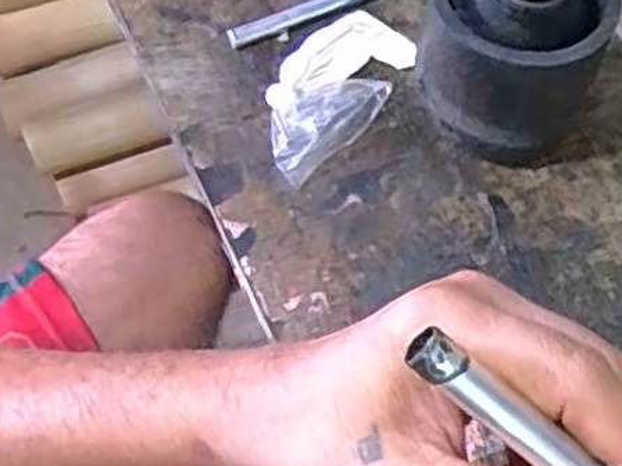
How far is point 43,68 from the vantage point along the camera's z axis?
42.05 inches

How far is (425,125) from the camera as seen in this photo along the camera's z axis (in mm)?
544

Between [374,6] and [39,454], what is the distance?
0.369 m

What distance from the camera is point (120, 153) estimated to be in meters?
1.032

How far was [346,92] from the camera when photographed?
526mm

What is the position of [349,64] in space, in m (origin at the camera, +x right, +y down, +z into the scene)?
(0.025, -0.109, 0.563)

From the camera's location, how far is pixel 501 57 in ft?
1.493

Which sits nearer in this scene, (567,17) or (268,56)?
(567,17)

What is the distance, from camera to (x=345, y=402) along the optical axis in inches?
10.05

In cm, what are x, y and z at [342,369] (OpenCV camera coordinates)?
(0.9, 3.9, 26.0)

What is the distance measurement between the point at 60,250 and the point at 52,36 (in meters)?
0.605

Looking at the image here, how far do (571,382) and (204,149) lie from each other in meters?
0.358

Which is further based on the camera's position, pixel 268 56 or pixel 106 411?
pixel 268 56

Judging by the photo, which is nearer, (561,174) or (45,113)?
(561,174)

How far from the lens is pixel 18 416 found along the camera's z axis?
1.084ft

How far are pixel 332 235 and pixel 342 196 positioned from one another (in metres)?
0.026

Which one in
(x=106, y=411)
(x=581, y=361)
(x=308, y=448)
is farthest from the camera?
(x=106, y=411)

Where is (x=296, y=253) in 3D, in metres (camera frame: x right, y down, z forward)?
(-0.007, 0.011, 0.508)

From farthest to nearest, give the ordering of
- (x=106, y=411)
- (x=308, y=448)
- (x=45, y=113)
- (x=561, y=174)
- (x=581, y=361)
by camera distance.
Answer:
(x=45, y=113), (x=561, y=174), (x=106, y=411), (x=308, y=448), (x=581, y=361)

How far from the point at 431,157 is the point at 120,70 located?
0.634 metres

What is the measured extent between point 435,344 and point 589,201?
0.332 meters

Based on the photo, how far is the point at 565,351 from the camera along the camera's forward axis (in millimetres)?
232

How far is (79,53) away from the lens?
1.074 meters
